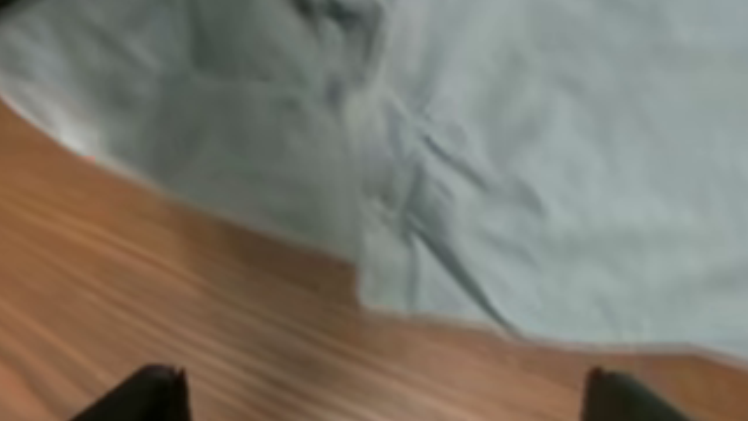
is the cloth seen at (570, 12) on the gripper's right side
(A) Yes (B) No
(A)
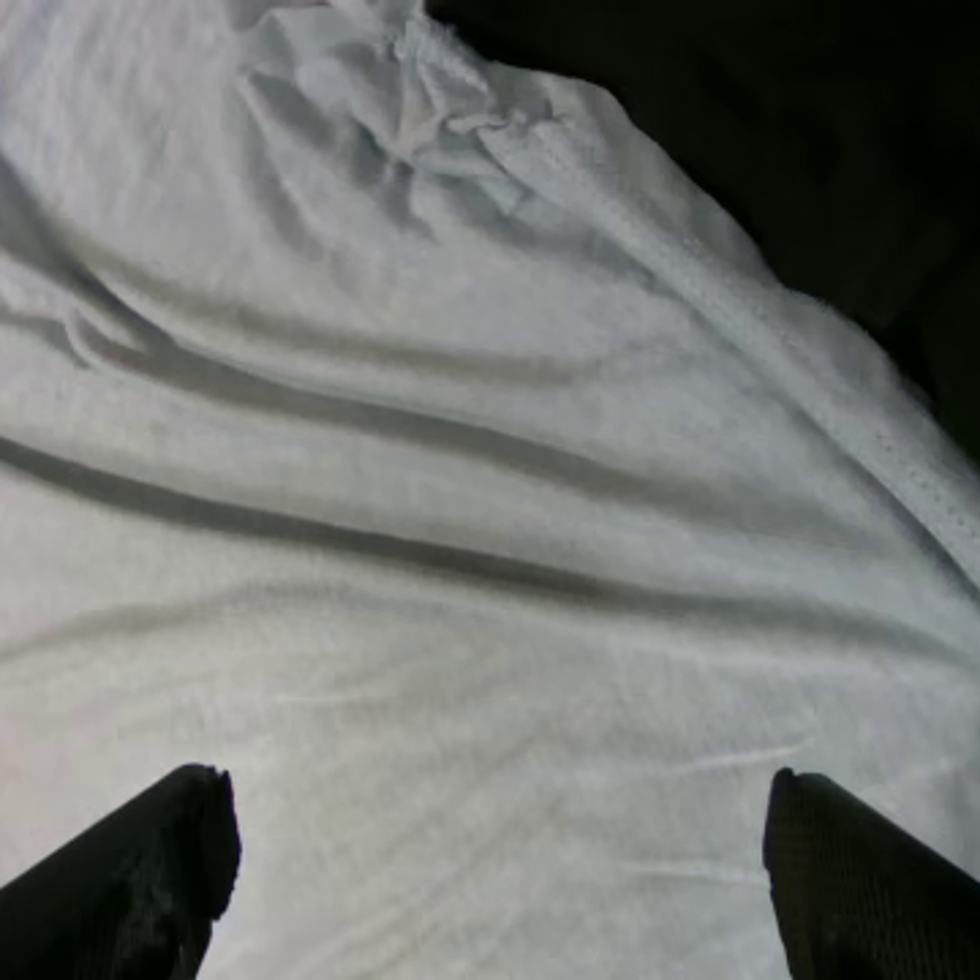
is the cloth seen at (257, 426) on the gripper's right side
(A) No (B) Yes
(A)
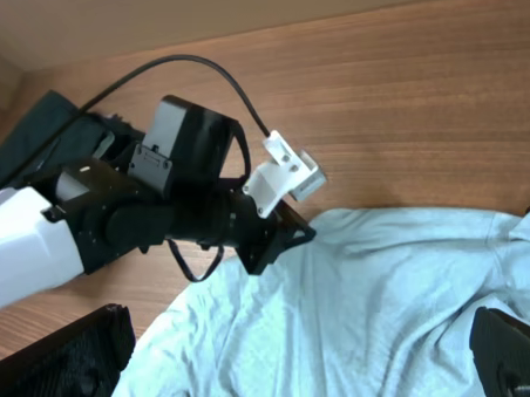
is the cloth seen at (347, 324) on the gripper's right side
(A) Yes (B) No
(A)
